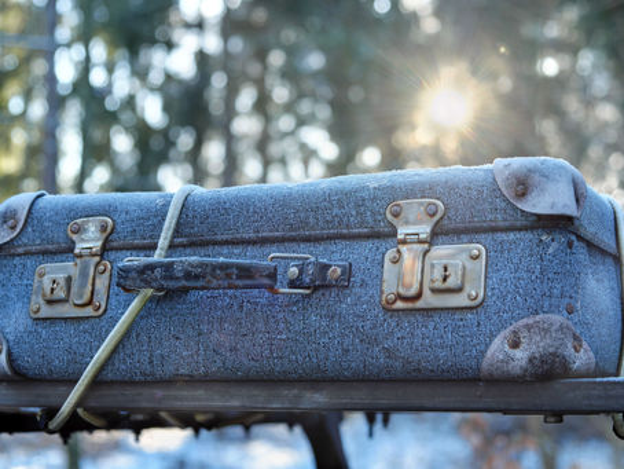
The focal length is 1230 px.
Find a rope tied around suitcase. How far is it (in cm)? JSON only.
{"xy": [124, 318], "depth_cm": 87.4}
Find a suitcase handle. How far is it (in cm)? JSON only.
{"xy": [230, 273], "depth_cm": 80.3}
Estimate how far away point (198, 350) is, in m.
0.87
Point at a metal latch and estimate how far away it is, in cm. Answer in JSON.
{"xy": [429, 263], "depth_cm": 81.4}
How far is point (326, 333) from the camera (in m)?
0.84
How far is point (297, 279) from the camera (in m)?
0.84
